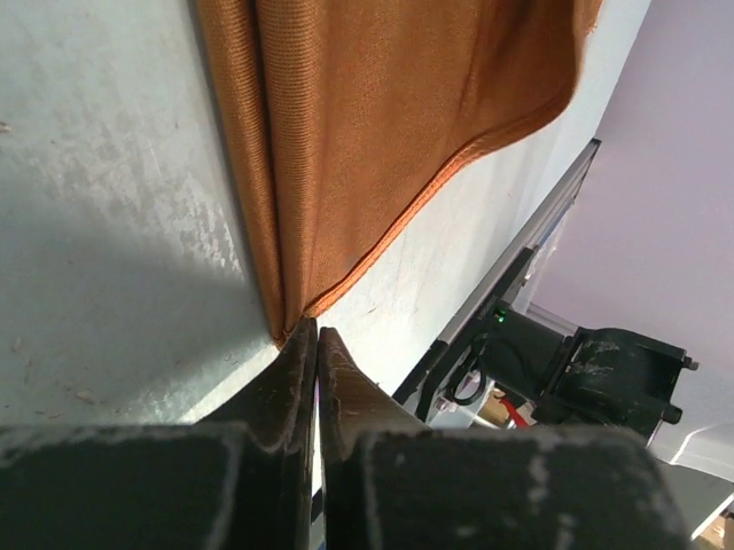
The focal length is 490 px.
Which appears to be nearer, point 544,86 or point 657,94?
point 544,86

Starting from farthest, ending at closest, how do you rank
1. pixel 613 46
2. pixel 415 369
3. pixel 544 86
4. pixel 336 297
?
pixel 613 46
pixel 415 369
pixel 544 86
pixel 336 297

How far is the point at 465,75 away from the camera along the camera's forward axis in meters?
0.173

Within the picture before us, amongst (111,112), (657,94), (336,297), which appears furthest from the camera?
(657,94)

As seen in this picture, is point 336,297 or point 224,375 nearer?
point 224,375

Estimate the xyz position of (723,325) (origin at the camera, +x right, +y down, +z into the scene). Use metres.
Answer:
(0.439, 0.063, 0.649)

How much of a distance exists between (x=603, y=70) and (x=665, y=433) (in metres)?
0.290

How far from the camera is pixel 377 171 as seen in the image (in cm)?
15.0

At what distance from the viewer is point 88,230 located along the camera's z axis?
0.250 feet

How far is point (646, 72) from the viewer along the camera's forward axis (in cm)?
54.5

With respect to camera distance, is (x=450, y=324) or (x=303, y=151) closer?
(x=303, y=151)

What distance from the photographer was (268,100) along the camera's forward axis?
0.095m

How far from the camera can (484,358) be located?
0.427 metres

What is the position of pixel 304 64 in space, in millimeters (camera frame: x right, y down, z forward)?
(-12, -41, 94)

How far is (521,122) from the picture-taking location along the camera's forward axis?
20.7 cm

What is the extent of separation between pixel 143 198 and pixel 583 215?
2.221ft

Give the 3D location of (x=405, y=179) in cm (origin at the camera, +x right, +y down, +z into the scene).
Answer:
(1.3, -3.3, 17.0)

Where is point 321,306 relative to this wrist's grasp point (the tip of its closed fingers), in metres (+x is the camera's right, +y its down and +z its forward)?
(0.001, -0.009, 0.005)

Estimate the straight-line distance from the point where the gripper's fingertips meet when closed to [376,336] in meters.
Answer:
0.086

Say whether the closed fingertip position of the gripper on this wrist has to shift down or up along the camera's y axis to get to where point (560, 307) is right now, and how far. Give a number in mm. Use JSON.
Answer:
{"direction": "down", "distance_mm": 31}

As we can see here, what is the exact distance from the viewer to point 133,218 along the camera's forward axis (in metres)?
0.083

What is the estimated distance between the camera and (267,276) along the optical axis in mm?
123

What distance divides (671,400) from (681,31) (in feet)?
1.214

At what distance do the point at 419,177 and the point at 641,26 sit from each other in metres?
0.480

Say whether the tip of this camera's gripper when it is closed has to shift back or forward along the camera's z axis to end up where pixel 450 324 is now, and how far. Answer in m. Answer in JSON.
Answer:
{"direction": "forward", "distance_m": 0.233}

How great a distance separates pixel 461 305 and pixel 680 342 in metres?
0.460

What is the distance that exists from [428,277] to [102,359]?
191mm
